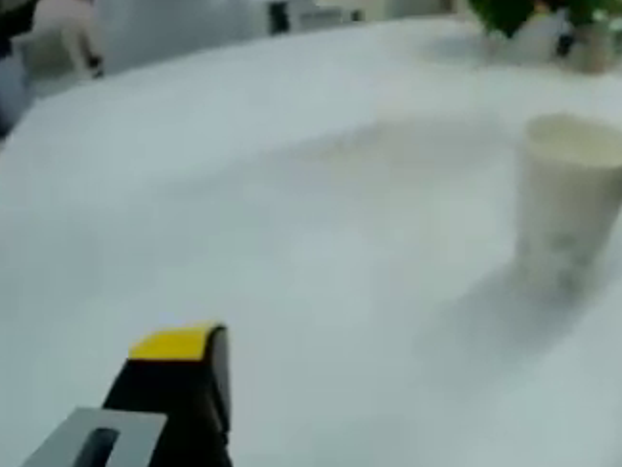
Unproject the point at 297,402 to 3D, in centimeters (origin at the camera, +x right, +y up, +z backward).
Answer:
(-1.3, -9.2, -21.1)

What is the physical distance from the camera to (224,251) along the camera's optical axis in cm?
32.5

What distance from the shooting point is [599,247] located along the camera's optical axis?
20.0 centimetres

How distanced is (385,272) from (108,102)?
28.17 inches

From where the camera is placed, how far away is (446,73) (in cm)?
65.3

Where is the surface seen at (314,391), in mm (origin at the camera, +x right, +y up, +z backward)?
(-3, -87, -216)

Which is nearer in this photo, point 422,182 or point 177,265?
point 177,265

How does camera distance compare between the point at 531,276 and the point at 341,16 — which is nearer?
the point at 531,276

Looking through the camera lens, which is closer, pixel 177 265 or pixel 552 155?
pixel 552 155

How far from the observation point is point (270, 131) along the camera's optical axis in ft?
1.67

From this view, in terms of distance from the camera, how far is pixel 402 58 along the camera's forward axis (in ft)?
2.49

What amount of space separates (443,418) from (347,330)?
0.264 ft

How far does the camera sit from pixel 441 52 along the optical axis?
792 mm

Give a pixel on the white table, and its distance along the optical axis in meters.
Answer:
(270, 259), 0.311 meters

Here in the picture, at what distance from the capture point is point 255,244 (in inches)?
12.91

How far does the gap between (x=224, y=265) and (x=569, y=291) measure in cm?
24.7

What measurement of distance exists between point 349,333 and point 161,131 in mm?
442

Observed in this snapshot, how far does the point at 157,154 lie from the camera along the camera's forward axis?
0.49 meters
